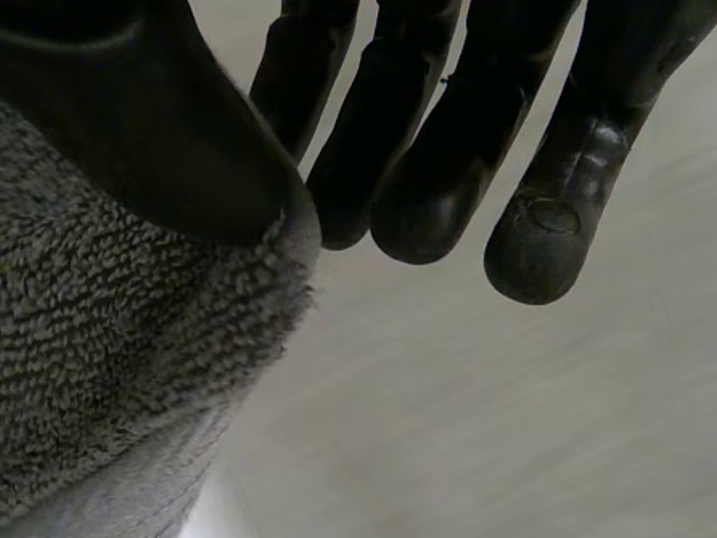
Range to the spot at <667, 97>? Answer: 52.5 centimetres
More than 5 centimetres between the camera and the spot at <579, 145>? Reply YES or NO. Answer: YES
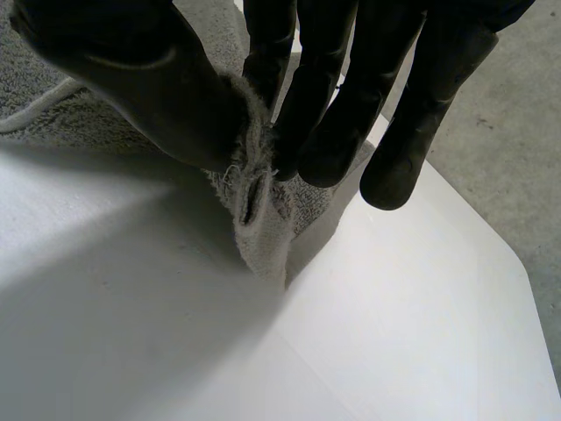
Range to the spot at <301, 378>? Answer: 17.4 centimetres
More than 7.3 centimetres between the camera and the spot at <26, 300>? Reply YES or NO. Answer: YES
